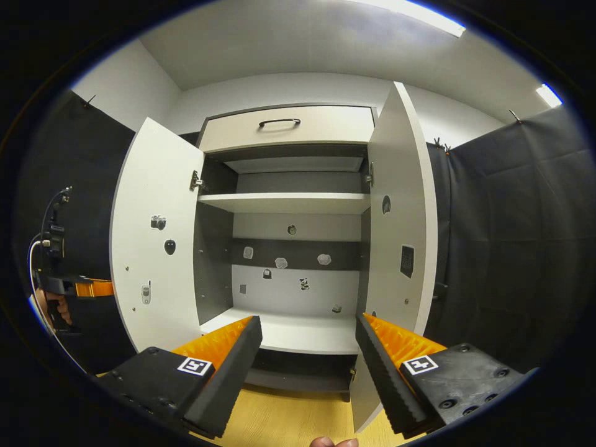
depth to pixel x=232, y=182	343 millimeters
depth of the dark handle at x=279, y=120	219 millimeters
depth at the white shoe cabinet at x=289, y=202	243 millimeters
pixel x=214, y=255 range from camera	290 millimeters
